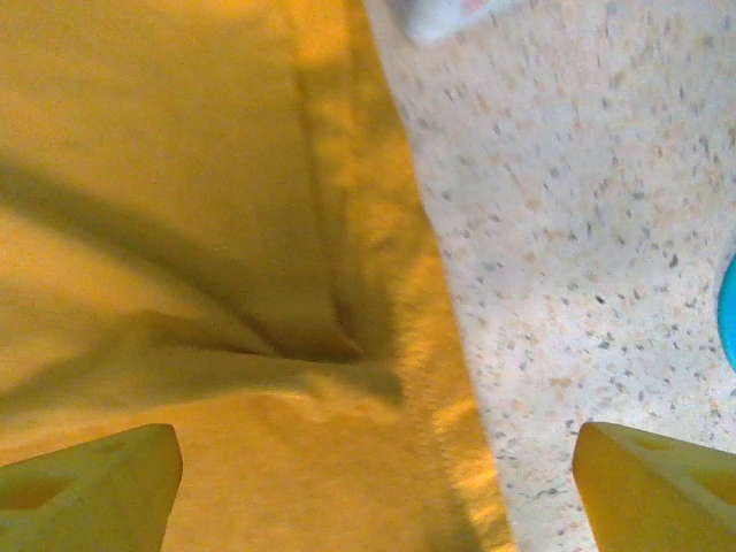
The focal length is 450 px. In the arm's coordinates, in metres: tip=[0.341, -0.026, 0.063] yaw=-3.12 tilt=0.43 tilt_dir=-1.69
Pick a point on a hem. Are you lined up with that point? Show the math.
Hem: pixel (437, 381)
Spot straight below the gripper: (367, 395)
Gap right in the image ≈ 0.024 m
Gap up in the image ≈ -0.001 m
Image right, in the arm's axes = (cos(yaw), sin(yaw)) = (cos(-3.12), sin(-3.12)) = (-1.000, -0.022)
Image up, in the arm's axes = (-sin(yaw), cos(yaw)) = (0.022, -1.000)
Move = gap right × image right + gap up × image up = 0.024 × (-1.000, -0.022) + (-0.001) × (0.022, -1.000) = (-0.024, 0.000) m
Goal = tip + move = (0.341, -0.026) + (-0.024, 0.000) = (0.317, -0.026) m
Length of the move = √((-0.024)² + 0.000²) = 0.024 m
Lined up (within 0.02 m)? 0.024 ≥ 0.02, so no
